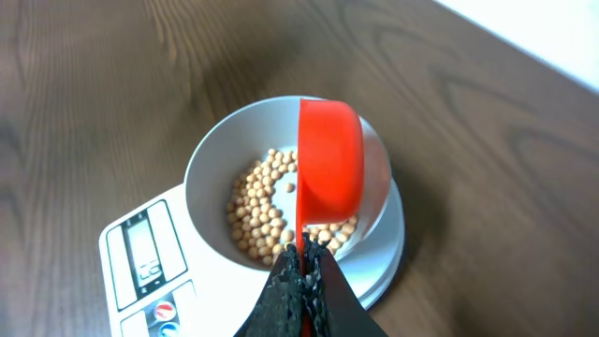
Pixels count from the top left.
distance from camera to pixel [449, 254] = 22.3cm.
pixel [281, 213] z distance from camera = 20.7cm.
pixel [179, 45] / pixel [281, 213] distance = 32.3cm.
